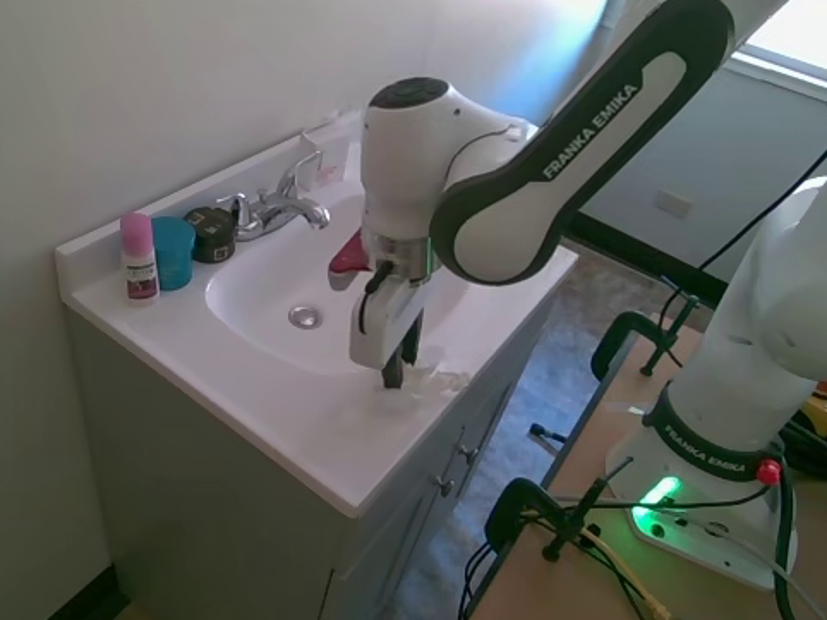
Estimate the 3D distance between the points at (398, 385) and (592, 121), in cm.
39.7
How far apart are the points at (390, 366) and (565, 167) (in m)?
0.34
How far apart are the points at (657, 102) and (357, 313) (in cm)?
31.2
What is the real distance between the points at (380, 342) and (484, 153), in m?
0.20
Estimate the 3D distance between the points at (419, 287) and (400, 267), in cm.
7.2
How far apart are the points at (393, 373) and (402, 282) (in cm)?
14.2
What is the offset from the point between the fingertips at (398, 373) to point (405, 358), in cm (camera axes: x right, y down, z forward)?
0.9, -1.8, 0.8
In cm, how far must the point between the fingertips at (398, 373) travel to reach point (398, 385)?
3.0
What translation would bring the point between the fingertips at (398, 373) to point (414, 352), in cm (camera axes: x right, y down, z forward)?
1.8, -2.5, -0.5
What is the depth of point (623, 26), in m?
0.47
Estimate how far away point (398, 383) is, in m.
0.79
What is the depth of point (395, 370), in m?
0.77
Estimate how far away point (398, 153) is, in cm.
59.2
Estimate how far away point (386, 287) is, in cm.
66.7
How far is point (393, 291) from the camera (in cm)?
66.3
